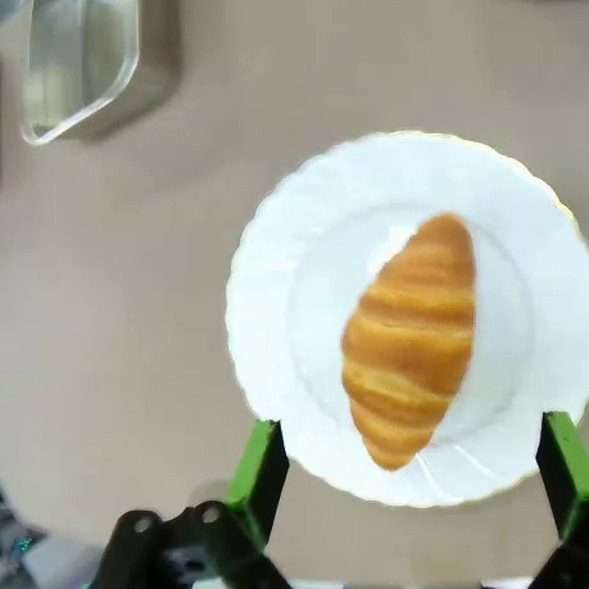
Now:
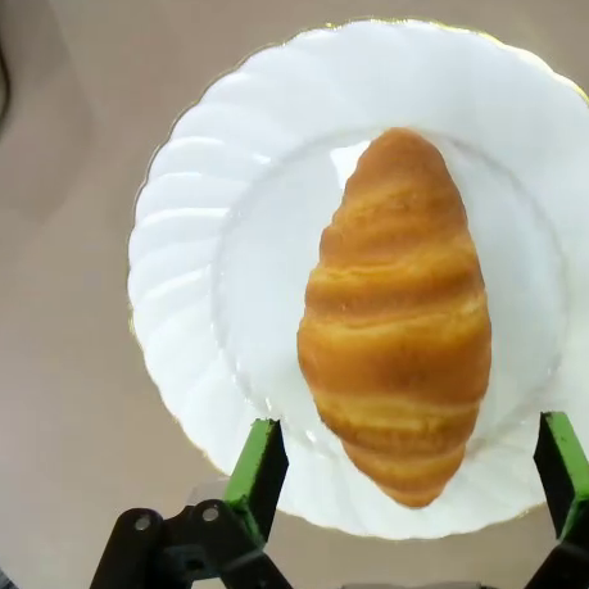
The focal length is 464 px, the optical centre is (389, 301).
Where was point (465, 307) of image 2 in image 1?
[458, 333]
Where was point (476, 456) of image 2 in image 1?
[440, 446]
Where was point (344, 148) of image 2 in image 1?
[411, 213]
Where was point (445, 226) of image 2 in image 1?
[460, 281]
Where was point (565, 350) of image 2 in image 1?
[519, 388]
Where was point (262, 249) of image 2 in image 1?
[338, 261]
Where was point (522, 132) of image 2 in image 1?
[526, 234]
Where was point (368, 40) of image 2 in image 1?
[446, 148]
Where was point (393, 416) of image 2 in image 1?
[393, 388]
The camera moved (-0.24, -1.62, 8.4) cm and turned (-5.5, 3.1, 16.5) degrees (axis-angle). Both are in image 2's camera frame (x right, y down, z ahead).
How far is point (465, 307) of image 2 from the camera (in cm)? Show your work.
Same point in image 1: (458, 333)
Lens distortion: small
Without the rotation = (458, 333) rotated by (5.5, -3.1, -16.5) degrees = (433, 272)
Shift in y = 272 - 307 = -35 px
Pixels from centre = 272 - 301 = -29 px
Depth = (focal length * move down - pixels from centre * move ahead) / shift = (464 * (-1.62) - (-29) * 8.4) / (-35) = (-751.68 - (-243.6)) / (-35) = -508.08 / (-35) = 14.5 cm
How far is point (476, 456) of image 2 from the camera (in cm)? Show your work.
Same point in image 1: (440, 446)
Lens distortion: too large to triangulate
Depth ≈ 19.5 cm
